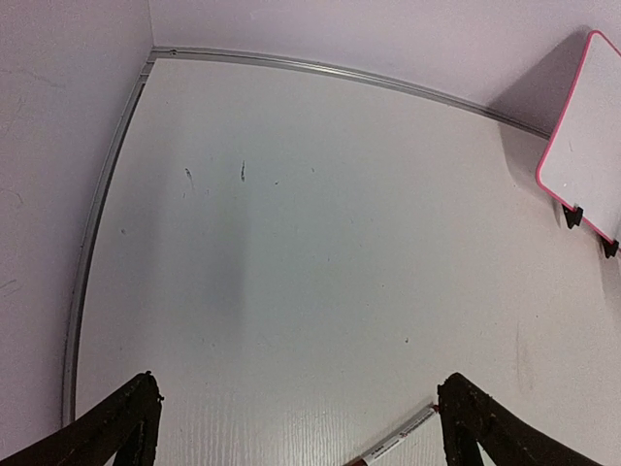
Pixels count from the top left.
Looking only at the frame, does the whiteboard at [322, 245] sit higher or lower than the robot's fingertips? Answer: higher
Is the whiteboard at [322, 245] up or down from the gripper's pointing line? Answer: down
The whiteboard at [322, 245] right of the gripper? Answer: yes
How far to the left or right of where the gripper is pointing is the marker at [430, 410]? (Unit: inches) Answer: right by 5.5 in
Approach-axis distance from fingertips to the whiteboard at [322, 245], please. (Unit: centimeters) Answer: 25.2 cm
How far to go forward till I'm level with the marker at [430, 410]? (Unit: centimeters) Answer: 12.8 cm
